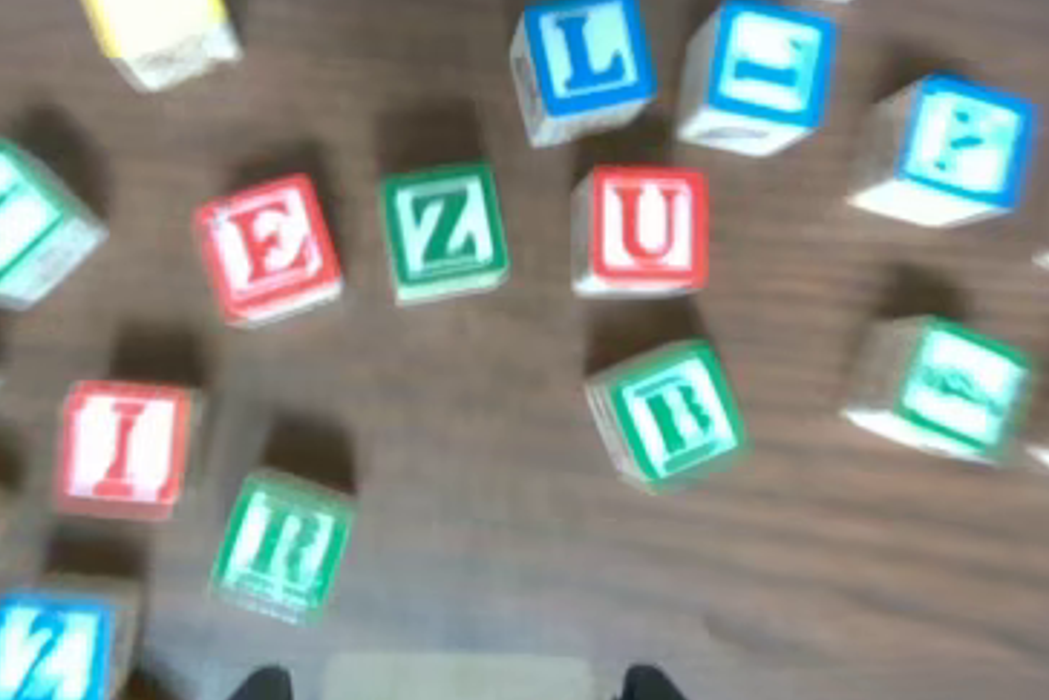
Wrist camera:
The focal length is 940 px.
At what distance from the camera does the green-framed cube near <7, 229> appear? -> 23.8 centimeters from the camera.
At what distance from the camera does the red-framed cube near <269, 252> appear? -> 24.2 centimeters from the camera.
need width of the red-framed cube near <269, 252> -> Just about 3.3 centimeters.
